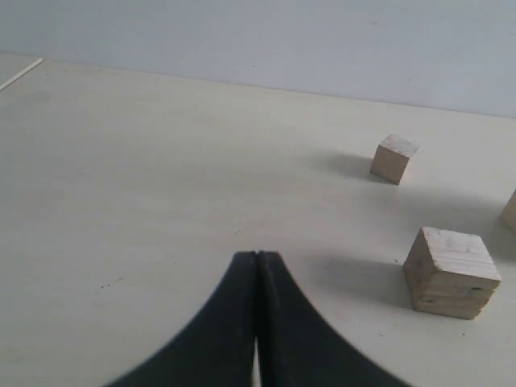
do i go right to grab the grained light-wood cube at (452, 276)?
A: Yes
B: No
A
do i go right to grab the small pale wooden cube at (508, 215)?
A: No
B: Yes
B
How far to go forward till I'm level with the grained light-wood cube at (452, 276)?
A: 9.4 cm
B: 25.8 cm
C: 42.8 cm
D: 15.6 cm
D
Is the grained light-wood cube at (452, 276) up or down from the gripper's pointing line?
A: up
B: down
B
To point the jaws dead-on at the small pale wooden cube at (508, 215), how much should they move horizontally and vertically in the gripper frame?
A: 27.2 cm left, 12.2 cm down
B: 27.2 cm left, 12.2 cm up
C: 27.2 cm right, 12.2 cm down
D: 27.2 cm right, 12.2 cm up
C
